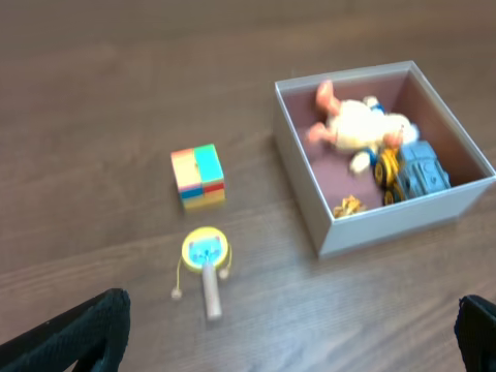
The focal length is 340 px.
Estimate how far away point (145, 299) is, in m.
0.344
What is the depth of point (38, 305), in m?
0.332
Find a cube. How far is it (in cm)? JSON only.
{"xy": [197, 176], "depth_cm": 36.8}
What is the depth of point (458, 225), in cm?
41.9
